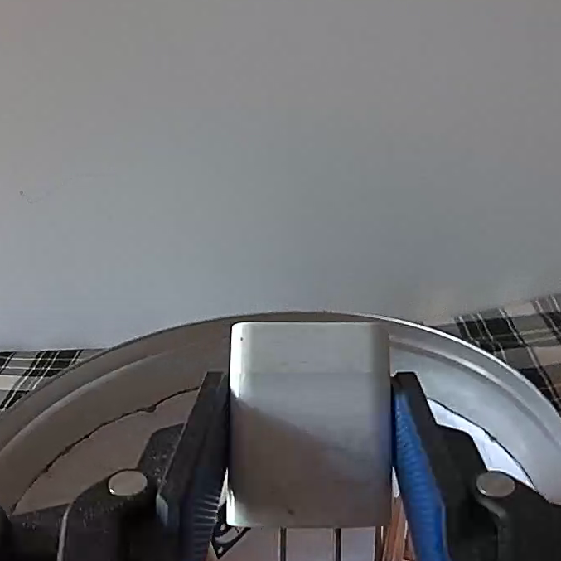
(1) If the camera turned away from the open tin located at (x=509, y=389) by mistake, from which edge of the view would the open tin located at (x=509, y=389) leave, right or left?
[A] right [B] left
Solution: A
(2) For someone facing the lens head-on, which arm, right or left, would have to reach across their body to touch the open tin located at (x=509, y=389)?
[A] right [B] left
Solution: A
